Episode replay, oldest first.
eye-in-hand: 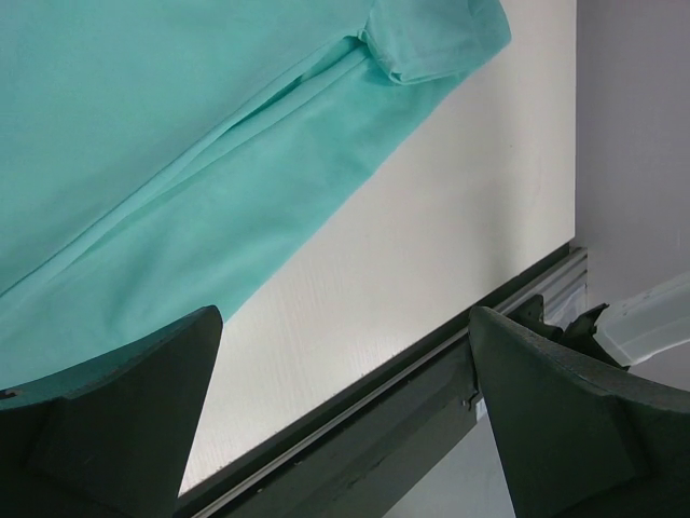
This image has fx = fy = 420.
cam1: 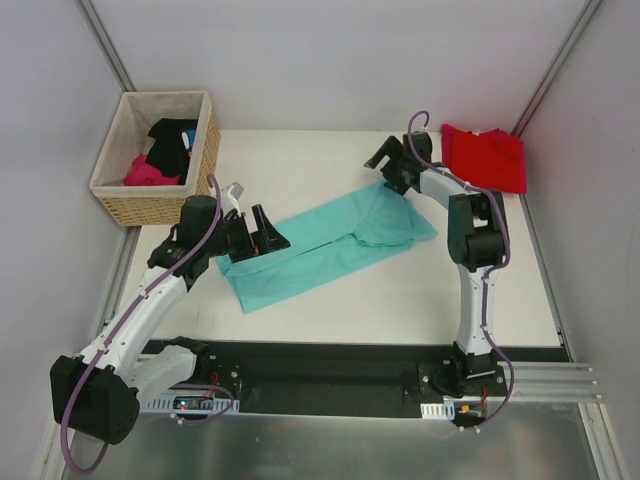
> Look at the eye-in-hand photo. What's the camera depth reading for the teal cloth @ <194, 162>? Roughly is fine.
About 27 centimeters
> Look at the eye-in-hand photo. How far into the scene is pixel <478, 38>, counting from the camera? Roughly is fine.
About 44 centimeters
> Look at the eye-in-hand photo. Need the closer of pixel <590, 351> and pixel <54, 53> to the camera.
Pixel <54, 53>
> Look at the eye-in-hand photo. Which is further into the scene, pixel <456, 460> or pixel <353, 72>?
Pixel <456, 460>
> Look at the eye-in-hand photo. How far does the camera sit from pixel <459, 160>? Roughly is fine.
About 49 centimeters
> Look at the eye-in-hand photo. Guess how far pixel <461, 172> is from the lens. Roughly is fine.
About 49 centimeters
